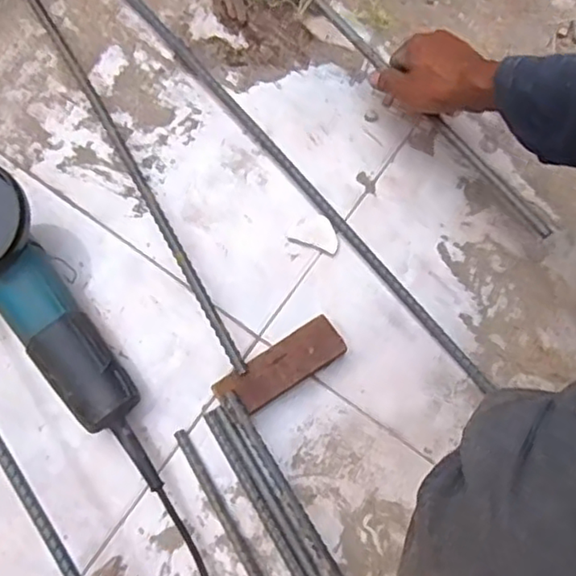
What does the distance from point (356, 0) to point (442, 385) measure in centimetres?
43.6

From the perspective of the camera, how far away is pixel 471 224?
665 millimetres

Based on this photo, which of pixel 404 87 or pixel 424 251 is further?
pixel 424 251

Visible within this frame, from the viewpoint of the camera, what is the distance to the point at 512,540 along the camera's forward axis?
0.796ft

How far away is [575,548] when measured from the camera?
0.777 ft

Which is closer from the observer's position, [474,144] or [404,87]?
[404,87]

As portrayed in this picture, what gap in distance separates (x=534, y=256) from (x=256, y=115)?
1.082 feet

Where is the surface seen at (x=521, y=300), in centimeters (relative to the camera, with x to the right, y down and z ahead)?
(23.7, 1.3, 64.5)

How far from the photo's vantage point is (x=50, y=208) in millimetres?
685

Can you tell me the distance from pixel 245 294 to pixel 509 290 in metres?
0.269

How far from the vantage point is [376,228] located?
0.664m

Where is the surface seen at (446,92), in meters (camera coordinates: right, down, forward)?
(0.137, -0.169, 0.555)

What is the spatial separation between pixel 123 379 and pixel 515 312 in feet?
1.277

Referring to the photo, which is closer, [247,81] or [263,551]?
[263,551]

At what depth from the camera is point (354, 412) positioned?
0.625 meters

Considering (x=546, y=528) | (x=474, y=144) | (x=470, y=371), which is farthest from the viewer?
(x=474, y=144)

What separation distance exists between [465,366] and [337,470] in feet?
0.527

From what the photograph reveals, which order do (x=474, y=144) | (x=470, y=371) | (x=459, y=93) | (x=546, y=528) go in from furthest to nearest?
(x=474, y=144)
(x=470, y=371)
(x=459, y=93)
(x=546, y=528)

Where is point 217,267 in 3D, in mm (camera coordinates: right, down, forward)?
(-73, -21, 663)

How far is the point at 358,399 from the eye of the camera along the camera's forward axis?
0.629m

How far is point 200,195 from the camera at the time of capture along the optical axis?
0.688 metres

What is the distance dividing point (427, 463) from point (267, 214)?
297 mm

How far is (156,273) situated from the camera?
66.6 centimetres
